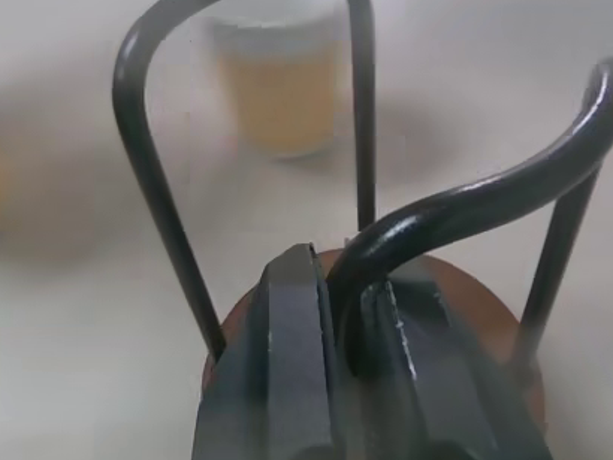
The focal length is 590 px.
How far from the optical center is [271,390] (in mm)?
64

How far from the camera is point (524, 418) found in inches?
2.53

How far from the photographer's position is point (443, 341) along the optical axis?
0.069 metres

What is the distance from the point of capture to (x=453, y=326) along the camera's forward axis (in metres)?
0.072

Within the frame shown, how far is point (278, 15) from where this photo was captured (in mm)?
256

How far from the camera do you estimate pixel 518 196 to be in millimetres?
68

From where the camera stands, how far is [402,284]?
7.7cm
